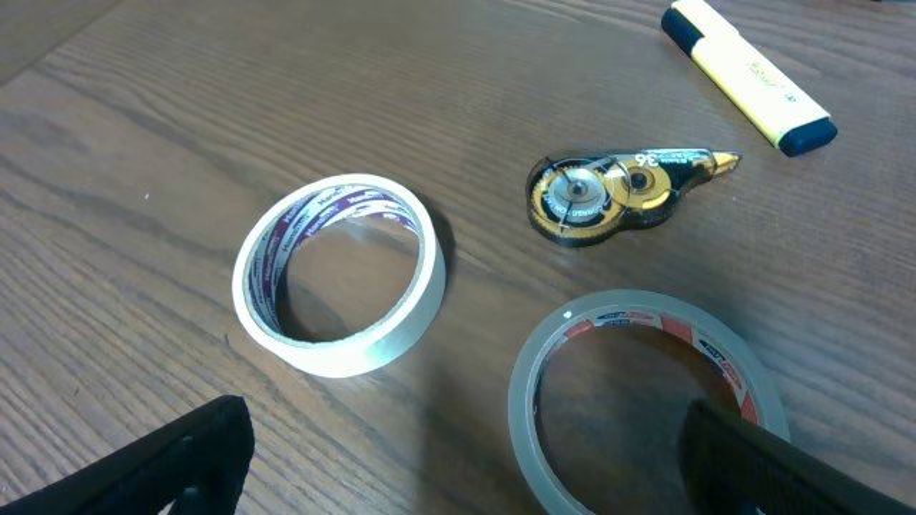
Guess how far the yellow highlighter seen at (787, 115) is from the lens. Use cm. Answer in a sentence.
The estimated depth of the yellow highlighter seen at (787, 115) from the camera is 21.6cm.
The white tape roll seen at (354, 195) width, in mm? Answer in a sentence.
Side to side, the width of the white tape roll seen at (354, 195) is about 87mm.
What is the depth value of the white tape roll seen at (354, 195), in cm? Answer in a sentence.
Looking through the camera, the white tape roll seen at (354, 195) is about 22.6cm away.
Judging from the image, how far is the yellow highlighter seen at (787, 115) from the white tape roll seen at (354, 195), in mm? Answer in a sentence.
The distance of the yellow highlighter seen at (787, 115) from the white tape roll seen at (354, 195) is about 209mm.
